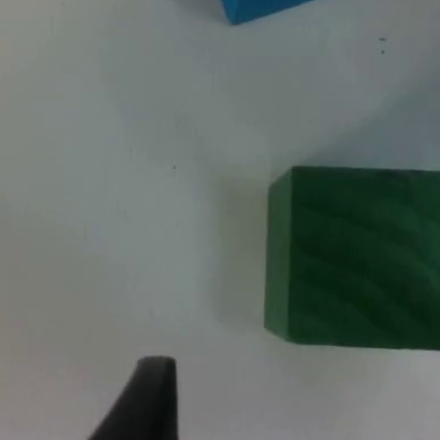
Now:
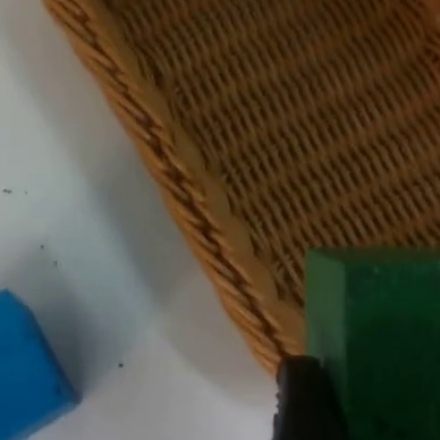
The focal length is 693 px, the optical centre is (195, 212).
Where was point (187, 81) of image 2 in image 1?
out of view
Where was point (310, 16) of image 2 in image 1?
out of view
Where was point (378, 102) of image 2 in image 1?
out of view
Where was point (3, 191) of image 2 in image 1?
out of view
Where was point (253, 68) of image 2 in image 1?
out of view
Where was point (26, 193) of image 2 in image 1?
out of view
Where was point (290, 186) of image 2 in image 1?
out of view
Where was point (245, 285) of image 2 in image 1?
out of view
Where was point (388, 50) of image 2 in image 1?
out of view
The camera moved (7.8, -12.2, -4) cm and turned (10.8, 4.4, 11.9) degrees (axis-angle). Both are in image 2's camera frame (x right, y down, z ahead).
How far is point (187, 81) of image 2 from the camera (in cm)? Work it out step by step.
Match in image 1: out of view, so can't triangulate
Depth by eye ≈ 33.8 cm
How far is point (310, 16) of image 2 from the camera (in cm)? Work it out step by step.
Match in image 1: out of view, so can't triangulate
Depth by eye ≈ 35.0 cm
